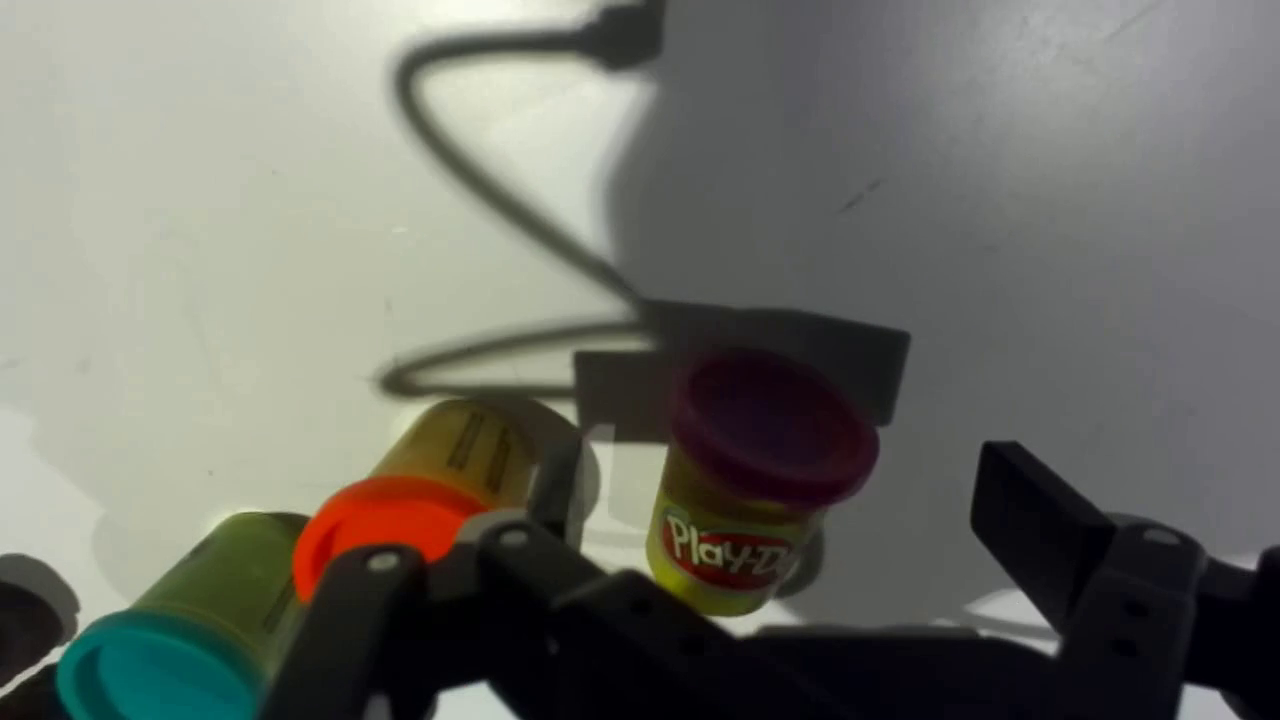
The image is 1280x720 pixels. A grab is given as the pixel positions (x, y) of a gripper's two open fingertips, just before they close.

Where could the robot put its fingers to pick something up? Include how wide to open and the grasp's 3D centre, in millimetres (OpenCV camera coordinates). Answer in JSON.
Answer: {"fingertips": [[587, 482], [908, 468]], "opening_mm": 82, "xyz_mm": [26, 29, 188]}

